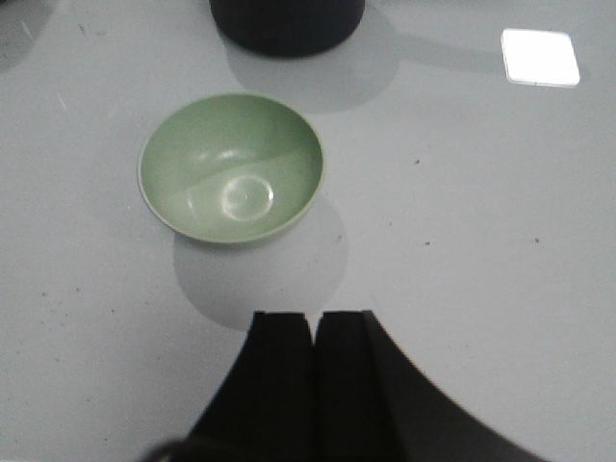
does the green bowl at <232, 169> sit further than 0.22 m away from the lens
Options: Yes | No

Yes

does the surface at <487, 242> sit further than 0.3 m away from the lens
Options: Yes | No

Yes

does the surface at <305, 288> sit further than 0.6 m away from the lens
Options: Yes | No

No

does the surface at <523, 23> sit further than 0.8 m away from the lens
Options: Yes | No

No

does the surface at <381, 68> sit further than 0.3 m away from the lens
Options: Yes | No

Yes

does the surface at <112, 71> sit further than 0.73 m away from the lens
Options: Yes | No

No

